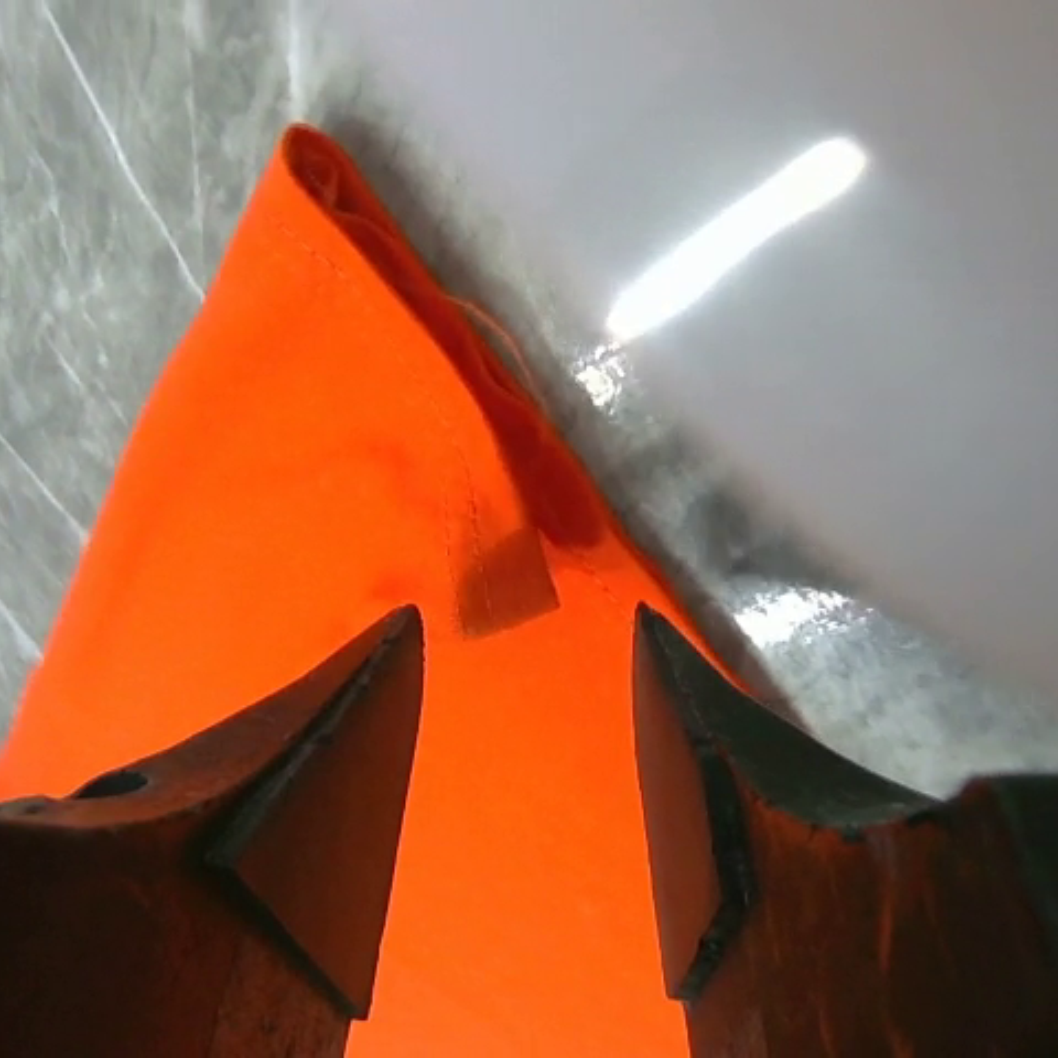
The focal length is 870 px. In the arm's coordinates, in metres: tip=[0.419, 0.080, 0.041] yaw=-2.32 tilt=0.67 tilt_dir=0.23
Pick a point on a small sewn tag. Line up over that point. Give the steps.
Small sewn tag: at (503, 587)
Spot straight below the gripper: (589, 576)
Offset right in the image ≈ -0.011 m
Offset up in the image ≈ 0.000 m
Image right, in the arm's axes = (cos(yaw), sin(yaw)) = (cos(-2.32), sin(-2.32)) = (-0.681, -0.732)
Image up, in the arm's axes = (-sin(yaw), cos(yaw)) = (0.732, -0.681)
Move = offset right × image right + offset up × image up = -0.011 × (-0.681, -0.732) + 0.000 × (0.732, -0.681) = (0.007, 0.008) m
Target = tip + move = (0.419, 0.080) + (0.007, 0.008) = (0.426, 0.088) m
Distance to move = √(0.007² + 0.008²) = 0.011 m
Already lined up (within 0.02 m)? 0.011 < 0.02, so yes
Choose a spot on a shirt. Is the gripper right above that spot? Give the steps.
Shirt: at (318, 444)
Spot straight below the gripper: (589, 576)
Offset right in the image ≈ -0.065 m
Offset up in the image ≈ 0.014 m
Image right, in the arm's axes = (cos(yaw), sin(yaw)) = (cos(-2.32), sin(-2.32)) = (-0.681, -0.732)
Image up, in the arm's axes = (-sin(yaw), cos(yaw)) = (0.732, -0.681)
Move = offset right × image right + offset up × image up = -0.065 × (-0.681, -0.732) + 0.014 × (0.732, -0.681) = (0.055, 0.038) m
Target = tip + move = (0.419, 0.080) + (0.055, 0.038) = (0.474, 0.118) m
Distance to move = √(0.055² + 0.038²) = 0.067 m
Lined up (within 0.02 m)? 0.067 ≥ 0.02, so no
